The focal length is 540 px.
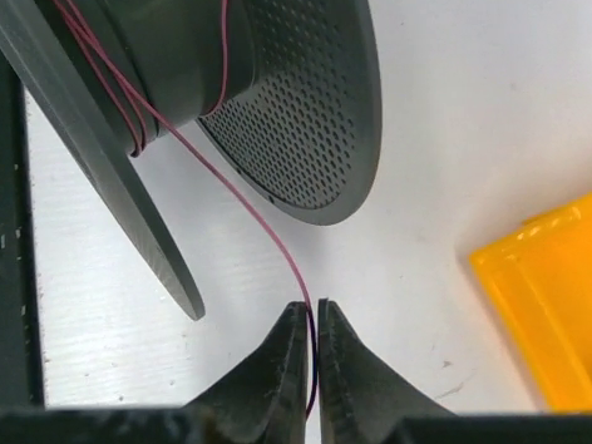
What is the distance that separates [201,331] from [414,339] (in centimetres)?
12.7

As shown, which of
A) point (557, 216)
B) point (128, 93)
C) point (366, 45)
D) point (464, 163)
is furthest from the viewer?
point (464, 163)

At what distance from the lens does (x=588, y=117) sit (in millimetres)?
355

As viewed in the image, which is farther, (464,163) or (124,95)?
(464,163)

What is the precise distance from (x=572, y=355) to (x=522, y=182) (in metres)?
0.115

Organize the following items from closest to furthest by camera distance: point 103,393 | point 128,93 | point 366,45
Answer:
point 366,45, point 128,93, point 103,393

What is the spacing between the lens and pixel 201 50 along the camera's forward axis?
16.8 centimetres

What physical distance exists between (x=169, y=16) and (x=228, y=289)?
18.9 centimetres

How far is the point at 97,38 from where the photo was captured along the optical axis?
0.149m

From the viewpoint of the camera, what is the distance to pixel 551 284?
33.0 centimetres

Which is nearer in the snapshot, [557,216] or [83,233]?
[557,216]

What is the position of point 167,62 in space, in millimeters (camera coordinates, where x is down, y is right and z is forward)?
(-47, -38, 163)

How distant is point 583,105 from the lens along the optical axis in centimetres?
35.6

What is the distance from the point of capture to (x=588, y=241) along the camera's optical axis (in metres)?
0.336

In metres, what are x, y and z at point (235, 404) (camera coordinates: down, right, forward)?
(0.027, -0.009, 0.078)

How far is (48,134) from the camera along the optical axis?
12.92 inches

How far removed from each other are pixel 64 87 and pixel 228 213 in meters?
0.225

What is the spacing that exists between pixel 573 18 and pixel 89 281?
35.7 cm

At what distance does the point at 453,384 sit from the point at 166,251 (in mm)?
242

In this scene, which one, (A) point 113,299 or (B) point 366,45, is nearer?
(B) point 366,45

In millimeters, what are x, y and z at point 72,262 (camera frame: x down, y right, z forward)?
(24, -129, 316)

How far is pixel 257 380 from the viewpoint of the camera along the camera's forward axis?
0.089 m

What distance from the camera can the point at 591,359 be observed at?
1.059ft
